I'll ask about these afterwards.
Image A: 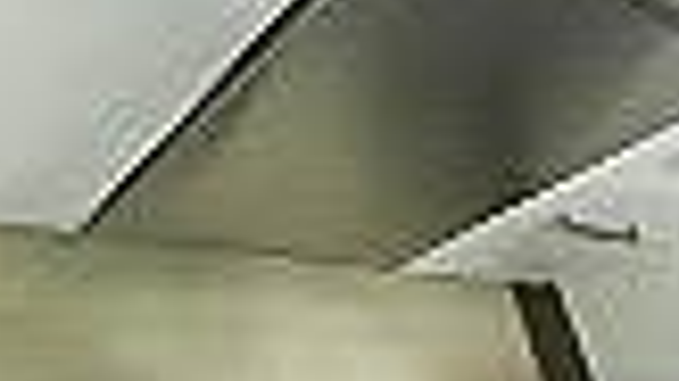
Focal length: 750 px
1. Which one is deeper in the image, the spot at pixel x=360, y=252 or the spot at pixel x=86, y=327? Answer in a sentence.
For the spot at pixel x=86, y=327 versus the spot at pixel x=360, y=252, the deeper object is the spot at pixel x=360, y=252.
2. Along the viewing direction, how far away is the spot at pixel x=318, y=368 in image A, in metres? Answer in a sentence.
The spot at pixel x=318, y=368 in image A sits 1.28 meters from the camera.
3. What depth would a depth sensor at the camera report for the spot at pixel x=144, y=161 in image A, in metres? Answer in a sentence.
Seen from the camera, the spot at pixel x=144, y=161 in image A lies at a depth of 0.87 meters.
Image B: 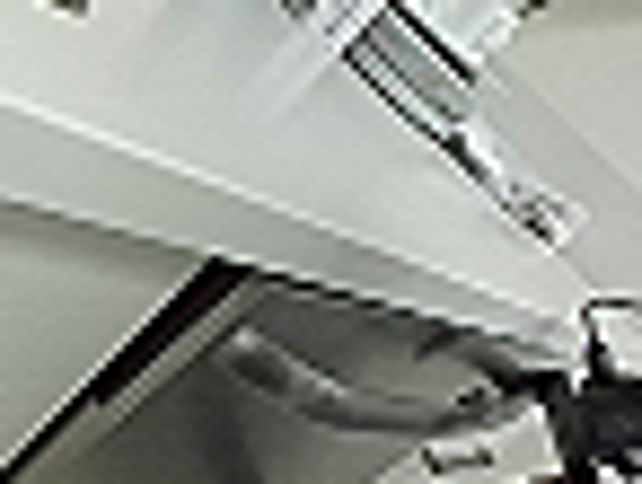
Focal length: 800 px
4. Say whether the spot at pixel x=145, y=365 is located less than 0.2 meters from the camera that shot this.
No
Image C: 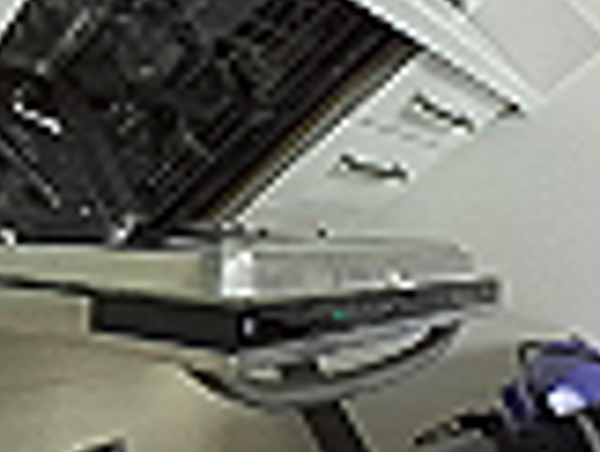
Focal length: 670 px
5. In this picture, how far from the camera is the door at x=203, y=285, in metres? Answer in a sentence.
From where the picture was taken, the door at x=203, y=285 is about 0.48 meters away.
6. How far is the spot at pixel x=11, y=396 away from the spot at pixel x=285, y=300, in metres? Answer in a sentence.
In the real scene, the spot at pixel x=11, y=396 and the spot at pixel x=285, y=300 are separated by 0.84 meters, point to point.
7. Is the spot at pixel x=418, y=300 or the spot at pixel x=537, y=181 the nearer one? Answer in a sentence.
In the depth comparison of the spot at pixel x=418, y=300 and the spot at pixel x=537, y=181, the closer one is the spot at pixel x=418, y=300.
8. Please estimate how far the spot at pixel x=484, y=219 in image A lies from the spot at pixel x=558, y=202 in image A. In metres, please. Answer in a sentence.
Measured in 3D, the distance from the spot at pixel x=484, y=219 in image A to the spot at pixel x=558, y=202 in image A is 0.12 meters.
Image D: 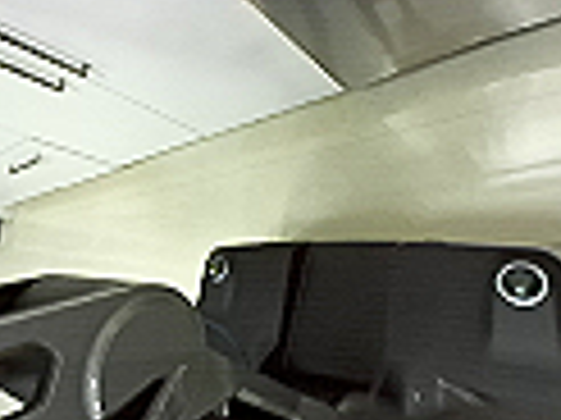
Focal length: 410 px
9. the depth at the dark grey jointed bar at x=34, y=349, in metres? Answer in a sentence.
The distance between the lens and the dark grey jointed bar at x=34, y=349 is 0.24 meters.
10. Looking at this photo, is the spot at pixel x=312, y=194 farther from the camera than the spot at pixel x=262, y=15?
Yes
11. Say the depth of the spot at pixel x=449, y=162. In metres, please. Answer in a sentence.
Seen from the camera, the spot at pixel x=449, y=162 lies at a depth of 0.91 meters.
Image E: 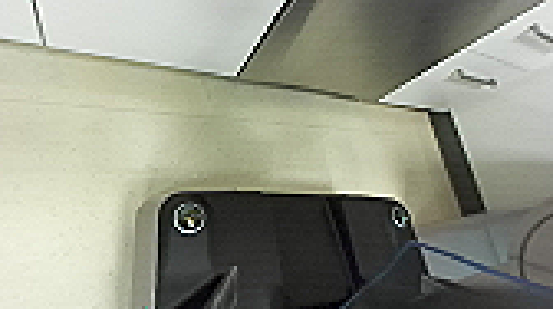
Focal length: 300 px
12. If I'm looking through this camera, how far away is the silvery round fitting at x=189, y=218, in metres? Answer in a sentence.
From where the picture was taken, the silvery round fitting at x=189, y=218 is about 0.52 meters away.
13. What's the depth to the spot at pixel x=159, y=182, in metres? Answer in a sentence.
The z-distance from the camera to the spot at pixel x=159, y=182 is 0.79 meters.
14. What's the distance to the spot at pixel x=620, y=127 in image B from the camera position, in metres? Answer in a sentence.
The photo places the spot at pixel x=620, y=127 in image B at a depth of 1.48 meters.
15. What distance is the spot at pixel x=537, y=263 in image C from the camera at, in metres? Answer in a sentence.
From where the picture was taken, the spot at pixel x=537, y=263 in image C is about 1.44 meters away.
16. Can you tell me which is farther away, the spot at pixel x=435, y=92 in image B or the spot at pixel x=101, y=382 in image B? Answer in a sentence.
Of the pair the spot at pixel x=435, y=92 in image B and the spot at pixel x=101, y=382 in image B, the one farther out is the spot at pixel x=435, y=92 in image B.
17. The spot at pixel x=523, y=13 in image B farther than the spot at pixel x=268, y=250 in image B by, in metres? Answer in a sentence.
Along the viewing axis, the spot at pixel x=523, y=13 in image B lies beyond the spot at pixel x=268, y=250 in image B by 1.13 meters.
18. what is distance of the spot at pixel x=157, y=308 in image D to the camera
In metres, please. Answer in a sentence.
The camera sees the spot at pixel x=157, y=308 in image D at a depth of 0.29 meters.
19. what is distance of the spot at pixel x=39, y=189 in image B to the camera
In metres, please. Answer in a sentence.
The range from the camera to the spot at pixel x=39, y=189 in image B is 0.30 meters.
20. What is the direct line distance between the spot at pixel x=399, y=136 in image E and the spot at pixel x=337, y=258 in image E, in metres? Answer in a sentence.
The distance separating the spot at pixel x=399, y=136 in image E and the spot at pixel x=337, y=258 in image E is roughly 0.89 meters.
